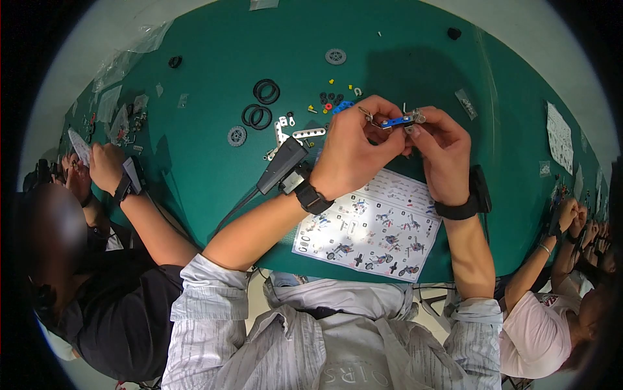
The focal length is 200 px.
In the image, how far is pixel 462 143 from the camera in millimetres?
190

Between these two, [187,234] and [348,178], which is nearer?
[348,178]

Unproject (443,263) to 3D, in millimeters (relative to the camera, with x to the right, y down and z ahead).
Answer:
(226, 104, 315)

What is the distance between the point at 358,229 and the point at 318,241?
6.7 centimetres

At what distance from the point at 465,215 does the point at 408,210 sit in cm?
9.6

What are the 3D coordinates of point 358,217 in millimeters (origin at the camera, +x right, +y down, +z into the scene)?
(54, 15, 303)

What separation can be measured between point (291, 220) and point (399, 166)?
180 millimetres

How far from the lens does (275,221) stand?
0.239 metres

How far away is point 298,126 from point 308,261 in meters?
0.221

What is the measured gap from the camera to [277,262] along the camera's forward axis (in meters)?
0.338

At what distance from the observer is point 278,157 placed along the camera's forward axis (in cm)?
21.4

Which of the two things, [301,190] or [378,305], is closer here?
[301,190]

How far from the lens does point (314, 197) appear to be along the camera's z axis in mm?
222

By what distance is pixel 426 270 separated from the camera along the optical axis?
315 millimetres

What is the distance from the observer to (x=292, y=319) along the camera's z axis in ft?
1.050

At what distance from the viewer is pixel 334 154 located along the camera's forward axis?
0.677ft

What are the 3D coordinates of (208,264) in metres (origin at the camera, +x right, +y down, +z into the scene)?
(-0.164, 0.082, 0.245)

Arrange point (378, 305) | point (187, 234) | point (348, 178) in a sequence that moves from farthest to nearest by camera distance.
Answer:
point (378, 305)
point (187, 234)
point (348, 178)

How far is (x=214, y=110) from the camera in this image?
11.50 inches

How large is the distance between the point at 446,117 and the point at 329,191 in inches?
6.62

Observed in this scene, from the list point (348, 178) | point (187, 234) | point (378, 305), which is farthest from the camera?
point (378, 305)

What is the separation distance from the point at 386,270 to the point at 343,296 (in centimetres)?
13.4
